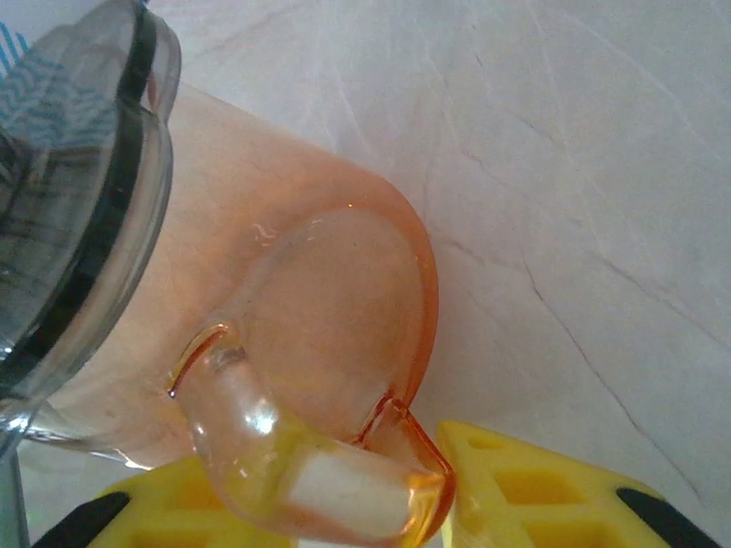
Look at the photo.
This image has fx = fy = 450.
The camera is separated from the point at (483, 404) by 11.5 cm.
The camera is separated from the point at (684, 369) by 9.4 cm.
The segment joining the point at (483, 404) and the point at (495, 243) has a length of 4.4 cm.
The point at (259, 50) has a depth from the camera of 22.6 cm.
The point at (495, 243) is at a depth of 12.6 cm.
